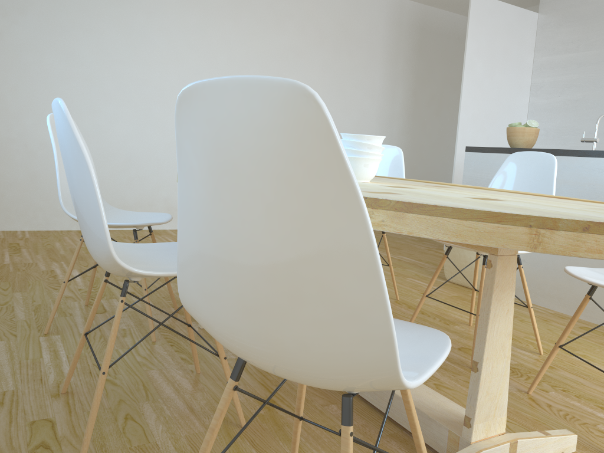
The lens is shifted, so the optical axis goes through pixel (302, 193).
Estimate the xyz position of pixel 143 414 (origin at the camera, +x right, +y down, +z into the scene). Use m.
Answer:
(-0.47, 0.65, 1.55)

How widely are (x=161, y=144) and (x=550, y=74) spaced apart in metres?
3.82

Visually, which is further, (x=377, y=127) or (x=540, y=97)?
(x=377, y=127)

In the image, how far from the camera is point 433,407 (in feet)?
5.01

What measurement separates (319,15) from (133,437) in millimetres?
4897

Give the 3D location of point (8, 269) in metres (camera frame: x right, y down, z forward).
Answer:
(-1.73, 0.45, 3.08)

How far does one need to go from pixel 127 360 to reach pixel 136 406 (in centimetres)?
36

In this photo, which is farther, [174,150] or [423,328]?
[174,150]

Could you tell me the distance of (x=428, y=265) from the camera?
416 cm

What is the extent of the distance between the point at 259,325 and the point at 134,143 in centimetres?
424

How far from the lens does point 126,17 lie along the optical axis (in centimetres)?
458

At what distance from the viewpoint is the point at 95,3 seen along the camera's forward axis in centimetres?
444

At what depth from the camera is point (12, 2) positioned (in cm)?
414

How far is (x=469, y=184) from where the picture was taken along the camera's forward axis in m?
3.66

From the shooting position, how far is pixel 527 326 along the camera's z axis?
272 centimetres

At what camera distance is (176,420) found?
5.01 ft

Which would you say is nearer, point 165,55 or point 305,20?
point 165,55

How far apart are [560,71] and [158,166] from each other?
3.94 m

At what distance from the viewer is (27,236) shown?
13.5 ft

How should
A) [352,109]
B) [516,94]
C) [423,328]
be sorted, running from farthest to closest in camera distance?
[352,109] → [516,94] → [423,328]

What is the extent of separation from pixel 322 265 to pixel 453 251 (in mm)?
3072

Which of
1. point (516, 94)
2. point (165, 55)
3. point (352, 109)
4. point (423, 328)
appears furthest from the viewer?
point (352, 109)

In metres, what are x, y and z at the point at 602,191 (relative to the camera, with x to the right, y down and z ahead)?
(1.64, -0.01, 2.86)
